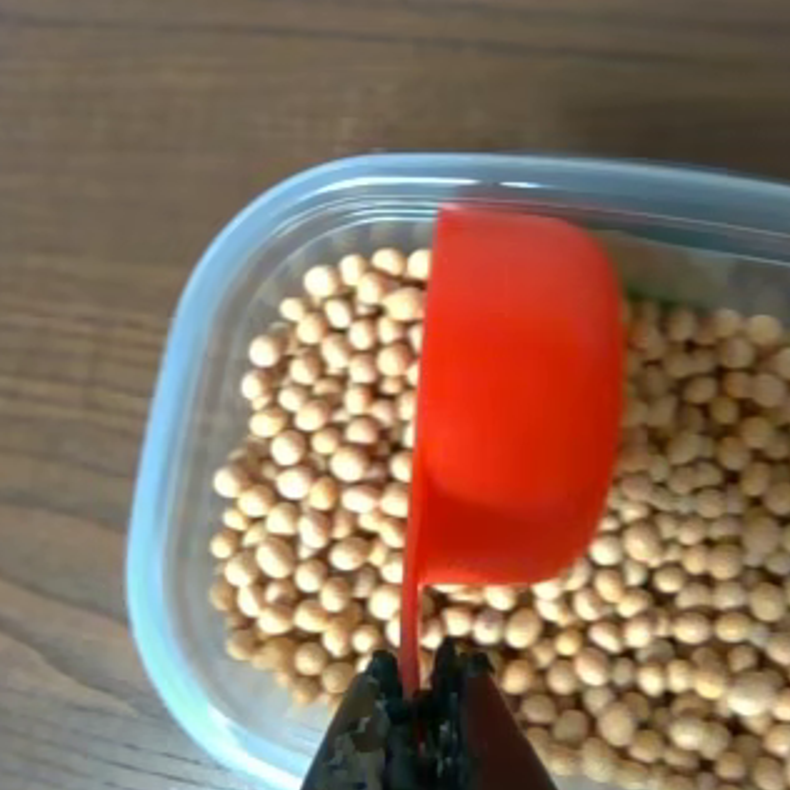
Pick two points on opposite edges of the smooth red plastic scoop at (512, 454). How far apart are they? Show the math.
True size ≈ 2.8 cm
Edges: (415, 446), (612, 463)
Size in pixels = √((612 − 415)² + (463 − 446)²) = 198 px
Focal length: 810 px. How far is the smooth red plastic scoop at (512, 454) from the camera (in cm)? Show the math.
Distance from the camera = focal length × true size / size in pixels = 810 × 2.8 / 198 = 11.5 cm
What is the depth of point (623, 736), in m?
0.147
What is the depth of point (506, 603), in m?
0.154
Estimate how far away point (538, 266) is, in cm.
11.5
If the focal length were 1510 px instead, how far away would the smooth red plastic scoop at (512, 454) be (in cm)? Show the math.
Distance from the camera = focal length × true size / size in pixels = 1510 × 2.8 / 198 = 21.4 cm
